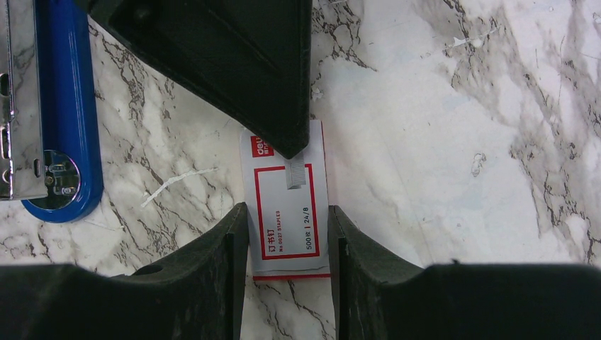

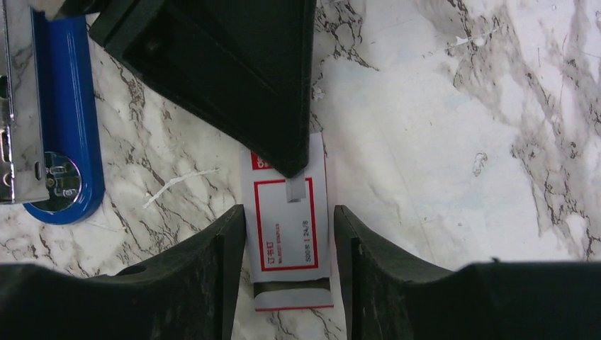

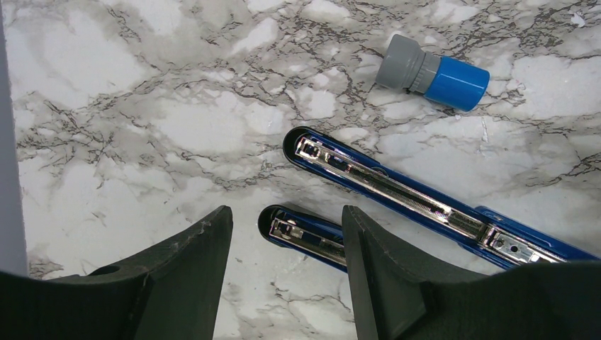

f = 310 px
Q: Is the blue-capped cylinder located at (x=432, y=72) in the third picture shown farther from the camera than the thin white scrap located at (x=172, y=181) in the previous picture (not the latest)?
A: yep
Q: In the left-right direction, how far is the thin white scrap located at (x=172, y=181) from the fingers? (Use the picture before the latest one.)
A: left: 60 millimetres
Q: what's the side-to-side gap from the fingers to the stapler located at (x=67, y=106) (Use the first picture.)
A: left: 106 millimetres
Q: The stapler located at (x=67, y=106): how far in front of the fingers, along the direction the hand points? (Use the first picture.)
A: 36 millimetres
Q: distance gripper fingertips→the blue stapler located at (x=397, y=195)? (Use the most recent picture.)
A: 85 millimetres
